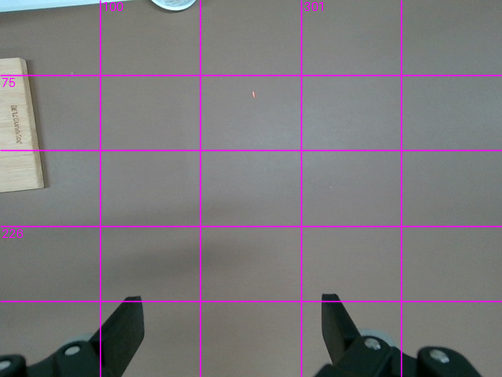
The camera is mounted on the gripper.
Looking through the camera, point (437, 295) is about 59.6 centimetres away.
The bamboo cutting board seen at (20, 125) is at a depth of 54.4 centimetres.
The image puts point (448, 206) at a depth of 58.7 centimetres.
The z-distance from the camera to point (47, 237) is 57.4 centimetres.
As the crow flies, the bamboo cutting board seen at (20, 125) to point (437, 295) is 85.2 centimetres.
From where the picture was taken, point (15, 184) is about 55.1 centimetres away.
